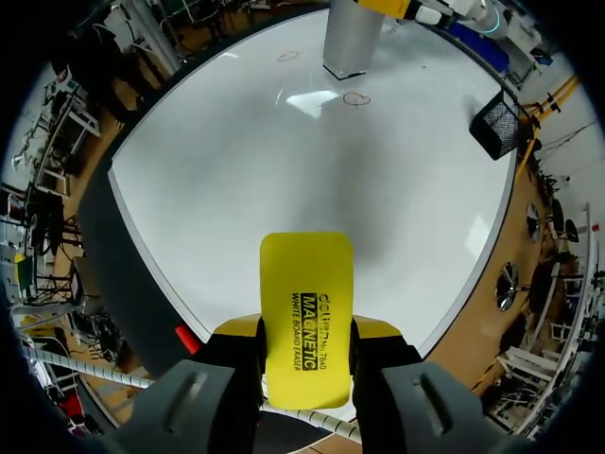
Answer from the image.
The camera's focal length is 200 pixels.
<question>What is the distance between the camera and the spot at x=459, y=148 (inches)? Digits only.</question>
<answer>8.2</answer>
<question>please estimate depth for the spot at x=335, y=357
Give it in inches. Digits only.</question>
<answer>3.6</answer>
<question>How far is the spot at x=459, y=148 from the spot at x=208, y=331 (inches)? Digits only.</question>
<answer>16.2</answer>
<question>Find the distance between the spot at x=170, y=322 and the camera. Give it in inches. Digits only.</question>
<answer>7.5</answer>
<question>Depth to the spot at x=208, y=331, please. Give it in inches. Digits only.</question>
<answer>7.4</answer>
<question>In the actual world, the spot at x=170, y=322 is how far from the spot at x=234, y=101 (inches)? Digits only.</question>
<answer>12.3</answer>
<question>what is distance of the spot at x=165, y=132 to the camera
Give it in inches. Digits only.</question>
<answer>9.0</answer>
